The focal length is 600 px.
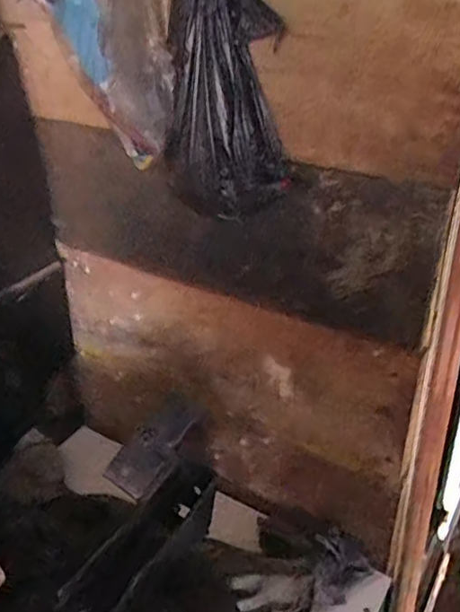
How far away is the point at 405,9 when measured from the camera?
0.458m

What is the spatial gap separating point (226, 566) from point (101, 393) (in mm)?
368

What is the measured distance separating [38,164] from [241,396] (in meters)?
0.413

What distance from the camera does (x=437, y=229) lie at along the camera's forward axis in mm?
559

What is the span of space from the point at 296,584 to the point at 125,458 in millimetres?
299

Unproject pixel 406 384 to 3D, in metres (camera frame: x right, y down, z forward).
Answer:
(0.188, 0.084, 0.650)

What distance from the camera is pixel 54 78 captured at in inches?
28.08

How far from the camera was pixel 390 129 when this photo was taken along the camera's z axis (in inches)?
20.72

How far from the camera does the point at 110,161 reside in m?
0.721

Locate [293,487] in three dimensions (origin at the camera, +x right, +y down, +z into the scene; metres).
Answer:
(0.088, 0.253, 0.847)

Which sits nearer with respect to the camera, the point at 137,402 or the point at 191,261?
the point at 191,261

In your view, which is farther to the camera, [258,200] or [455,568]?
[455,568]

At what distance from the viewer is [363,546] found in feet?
2.746

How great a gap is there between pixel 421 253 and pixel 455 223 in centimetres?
4.1

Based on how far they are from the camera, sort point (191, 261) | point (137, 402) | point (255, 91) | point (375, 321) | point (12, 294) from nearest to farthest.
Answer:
point (255, 91) → point (375, 321) → point (191, 261) → point (12, 294) → point (137, 402)

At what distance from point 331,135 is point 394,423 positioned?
0.331 metres

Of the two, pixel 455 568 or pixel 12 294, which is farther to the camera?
pixel 455 568

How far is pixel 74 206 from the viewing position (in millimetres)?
806

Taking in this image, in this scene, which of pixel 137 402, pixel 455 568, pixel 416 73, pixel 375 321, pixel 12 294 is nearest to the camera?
pixel 416 73

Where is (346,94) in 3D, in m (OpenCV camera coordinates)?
(0.102, -0.186, 0.532)

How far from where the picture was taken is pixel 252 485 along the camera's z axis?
88.1cm

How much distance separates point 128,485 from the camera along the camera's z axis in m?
0.594

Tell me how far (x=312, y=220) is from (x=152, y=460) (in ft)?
0.945
